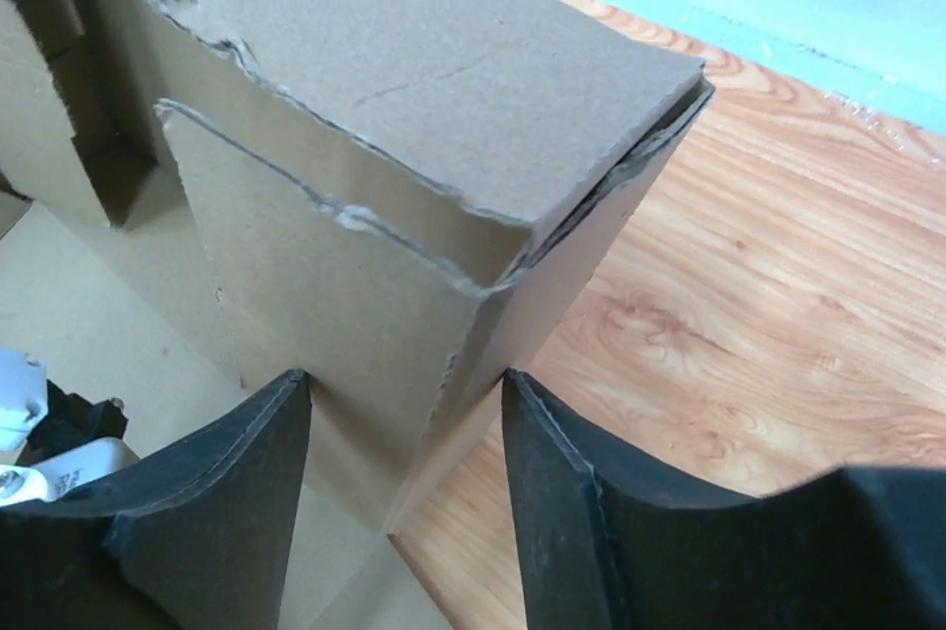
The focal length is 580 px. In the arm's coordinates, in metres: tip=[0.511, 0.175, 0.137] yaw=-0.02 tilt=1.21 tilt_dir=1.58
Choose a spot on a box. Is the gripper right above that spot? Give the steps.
Box: at (418, 146)
Spot straight below the gripper: (379, 388)
Error right in the image ≈ 0.015 m
Error up in the image ≈ 0.020 m
Image right, in the arm's axes = (cos(yaw), sin(yaw)) = (cos(-0.02), sin(-0.02)) = (1.000, -0.020)
Image up, in the arm's axes = (-sin(yaw), cos(yaw)) = (0.020, 1.000)
Move = error right × image right + error up × image up = 0.015 × (1.000, -0.020) + 0.020 × (0.020, 1.000) = (0.015, 0.020) m
Goal = tip + move = (0.511, 0.175) + (0.015, 0.020) = (0.526, 0.195) m
Length of the move = √(0.015² + 0.020²) = 0.025 m
Lined up (within 0.02 m)? 0.025 ≥ 0.02, so no
